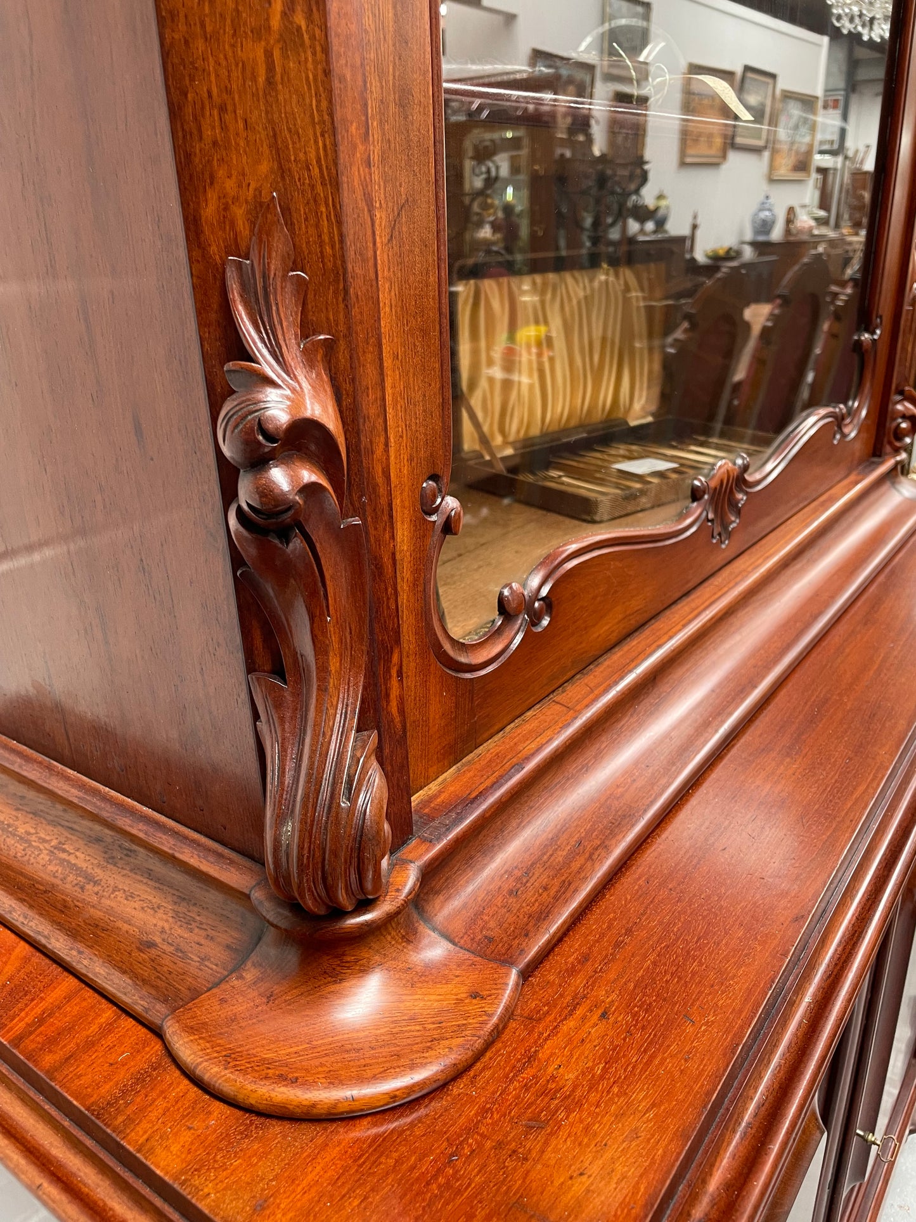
The rounded wooden ledge appears at a camera distance of 47 centimeters.
Based on the photo, the length of the carved acanthus leaf ornament @ [300, 588] is estimated at 25 centimeters.
